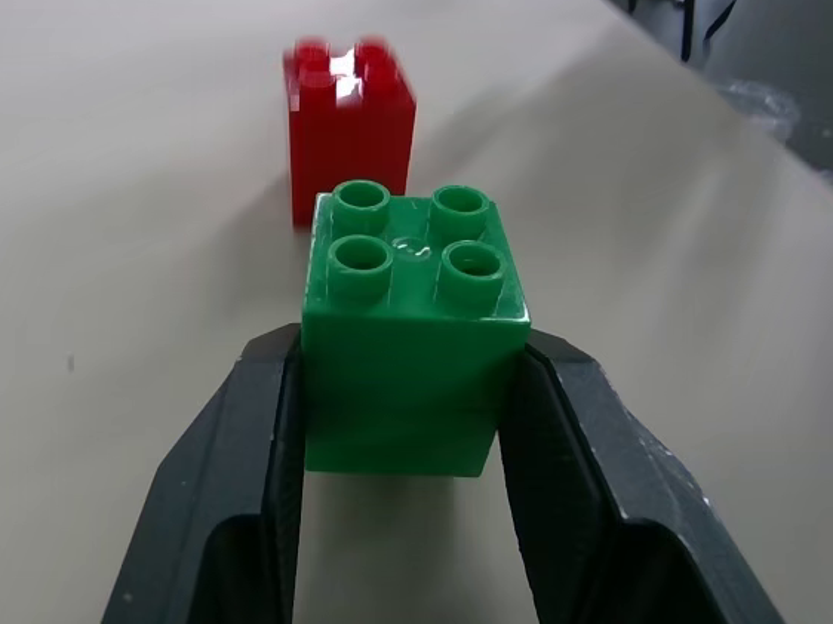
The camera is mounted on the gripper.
Suppose you skip the red cube seen at <350, 103> except when it is farther from the camera than the green cube seen at <415, 319>. Do you skip the red cube seen at <350, 103>?
No
If the green cube seen at <415, 319> and the red cube seen at <350, 103> were towed in a line straight toward the camera, would the green cube seen at <415, 319> be in front?
Yes
